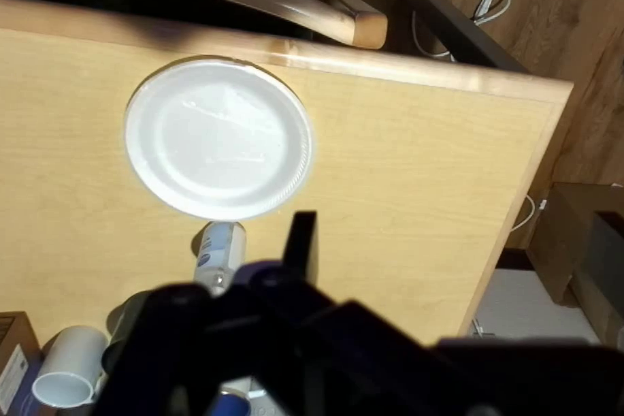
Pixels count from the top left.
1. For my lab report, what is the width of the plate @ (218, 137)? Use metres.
0.223 metres
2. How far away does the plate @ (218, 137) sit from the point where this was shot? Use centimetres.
60.9 centimetres
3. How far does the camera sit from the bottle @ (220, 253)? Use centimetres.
61.6 centimetres
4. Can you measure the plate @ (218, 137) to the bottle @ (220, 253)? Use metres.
0.143 metres
